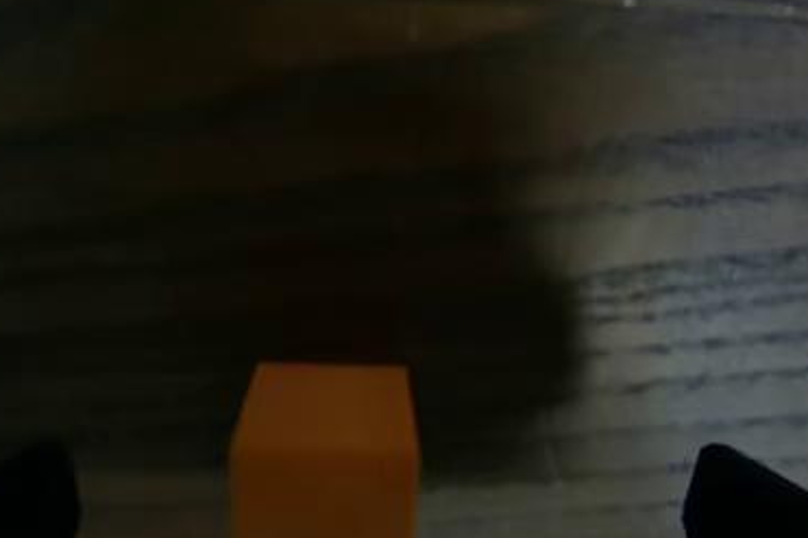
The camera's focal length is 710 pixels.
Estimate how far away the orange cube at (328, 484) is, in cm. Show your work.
True span: about 2.5 cm
Edge pixels: (231, 484), (419, 484)
Span in pixels = 419 - 231 = 188 px
Depth = focal length * true span / span in pixels = 710 * 2.5 / 188 = 9.4 cm
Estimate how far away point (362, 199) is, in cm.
11.3
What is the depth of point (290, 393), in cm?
10.8
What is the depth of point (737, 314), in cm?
11.9
